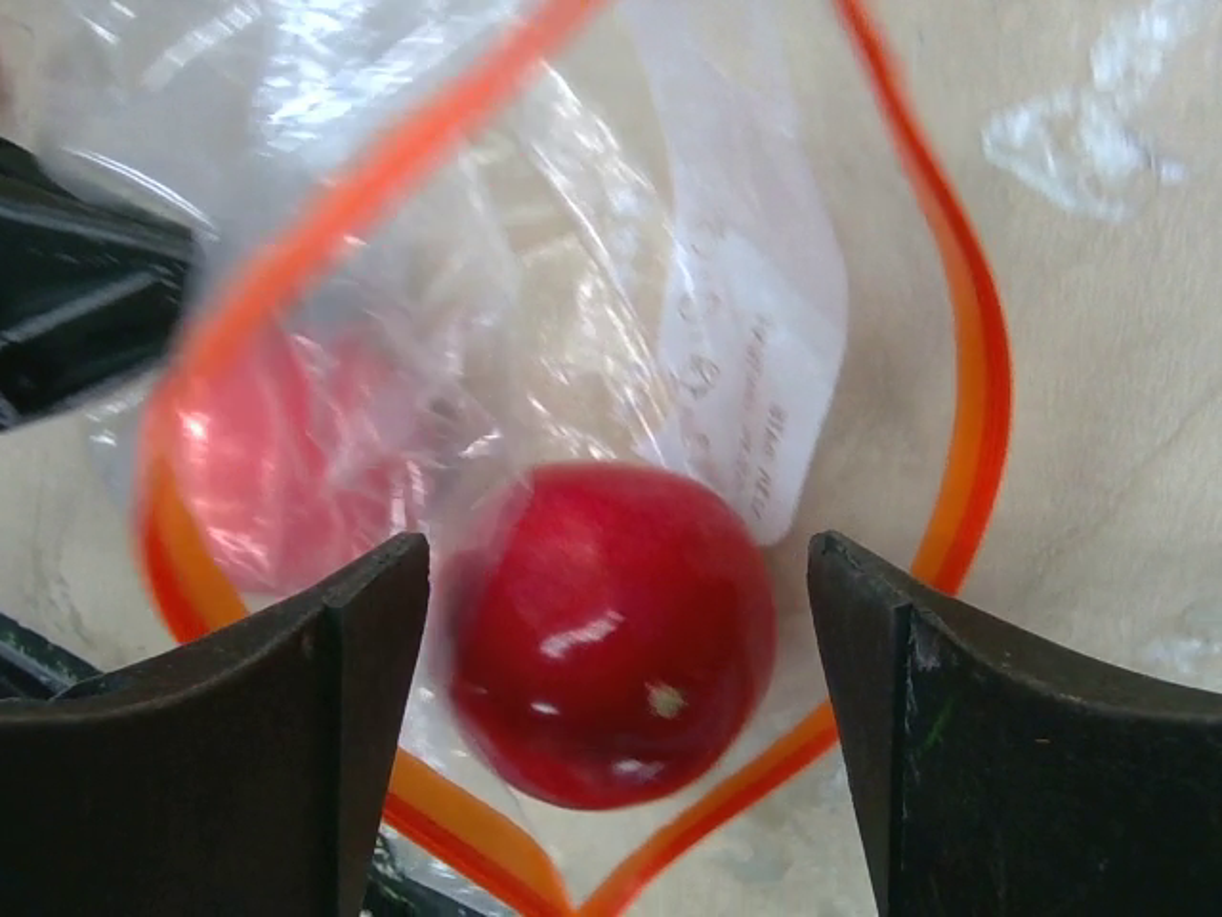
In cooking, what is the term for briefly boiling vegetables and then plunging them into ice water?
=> Blanching
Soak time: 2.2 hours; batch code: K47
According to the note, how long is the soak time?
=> 2.2 hours
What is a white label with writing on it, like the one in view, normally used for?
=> Giving information about an item
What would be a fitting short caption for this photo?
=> Shiny red ball-shaped item between gripper jaws
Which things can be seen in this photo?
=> A glossy red round object, clear plastic, an orange-red strip, a white label with writing and dark gripper jaws.
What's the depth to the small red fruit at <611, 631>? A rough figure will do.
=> 14 cm
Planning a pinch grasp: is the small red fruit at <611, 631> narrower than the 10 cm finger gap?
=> Yes
